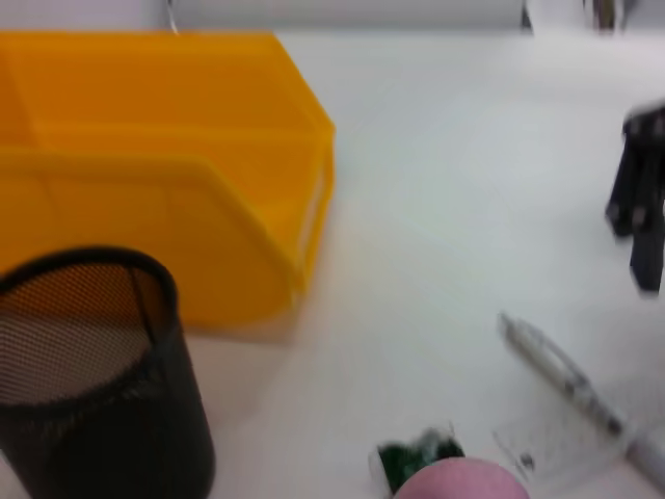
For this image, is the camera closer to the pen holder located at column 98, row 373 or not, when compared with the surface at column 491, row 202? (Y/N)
Y
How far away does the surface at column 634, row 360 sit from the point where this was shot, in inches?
13.3
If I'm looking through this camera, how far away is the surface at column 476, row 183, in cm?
46.9
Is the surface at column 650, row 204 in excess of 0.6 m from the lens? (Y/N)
N
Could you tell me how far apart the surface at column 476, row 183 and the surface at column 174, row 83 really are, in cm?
22.5
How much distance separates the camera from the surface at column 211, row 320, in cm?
36.4
